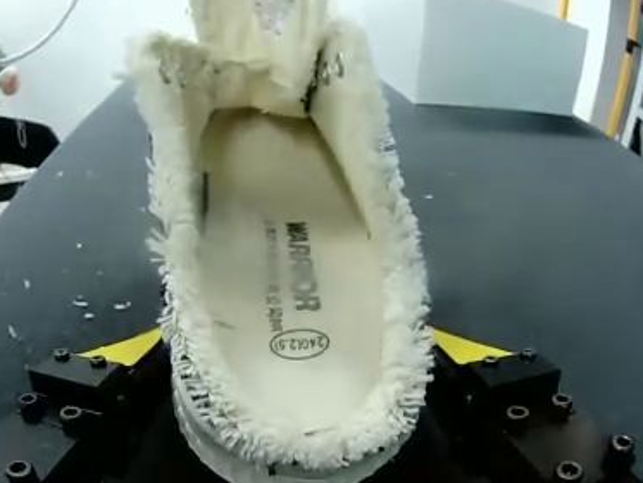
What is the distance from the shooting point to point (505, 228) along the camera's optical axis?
200 mm

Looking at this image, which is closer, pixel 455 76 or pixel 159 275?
pixel 159 275

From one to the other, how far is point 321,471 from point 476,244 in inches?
5.93

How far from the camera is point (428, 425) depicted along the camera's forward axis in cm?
10.5

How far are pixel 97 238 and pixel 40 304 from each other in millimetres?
51

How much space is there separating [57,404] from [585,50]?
0.634m

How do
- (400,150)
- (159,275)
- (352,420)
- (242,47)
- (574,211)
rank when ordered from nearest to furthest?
(352,420) < (242,47) < (159,275) < (574,211) < (400,150)

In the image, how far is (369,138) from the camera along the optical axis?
0.112 metres

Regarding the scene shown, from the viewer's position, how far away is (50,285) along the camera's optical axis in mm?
139

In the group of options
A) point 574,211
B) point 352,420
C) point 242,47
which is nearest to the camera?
point 352,420

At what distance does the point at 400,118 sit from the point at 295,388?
1.011 ft

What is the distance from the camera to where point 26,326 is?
11.8cm

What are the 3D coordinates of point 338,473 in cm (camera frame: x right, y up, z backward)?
(0.5, -5.5, -7.4)

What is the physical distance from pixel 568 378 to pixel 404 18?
16.01 inches

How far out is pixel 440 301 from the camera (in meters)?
0.154

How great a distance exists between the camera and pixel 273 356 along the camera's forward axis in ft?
0.331

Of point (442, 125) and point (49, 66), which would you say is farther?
point (49, 66)

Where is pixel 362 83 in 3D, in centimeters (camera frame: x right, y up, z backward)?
(1.5, 5.3, -11.5)

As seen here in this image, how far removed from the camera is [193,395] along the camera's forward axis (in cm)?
7.6

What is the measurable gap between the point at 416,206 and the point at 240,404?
0.168 m

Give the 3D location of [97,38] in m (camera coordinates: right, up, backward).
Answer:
(-0.952, 0.847, -1.163)

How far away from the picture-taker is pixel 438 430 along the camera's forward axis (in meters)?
0.104

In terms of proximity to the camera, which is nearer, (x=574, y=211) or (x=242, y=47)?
(x=242, y=47)
